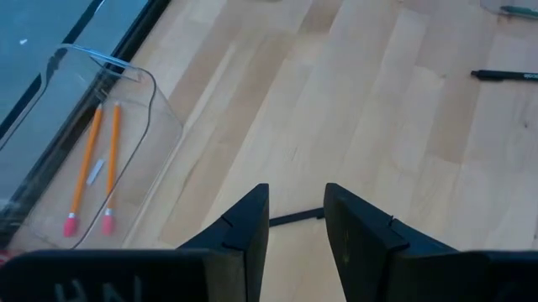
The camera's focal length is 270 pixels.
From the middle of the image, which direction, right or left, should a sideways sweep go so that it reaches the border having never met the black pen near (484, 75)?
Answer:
left
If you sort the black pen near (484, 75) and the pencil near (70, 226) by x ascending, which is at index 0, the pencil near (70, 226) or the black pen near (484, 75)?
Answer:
the pencil
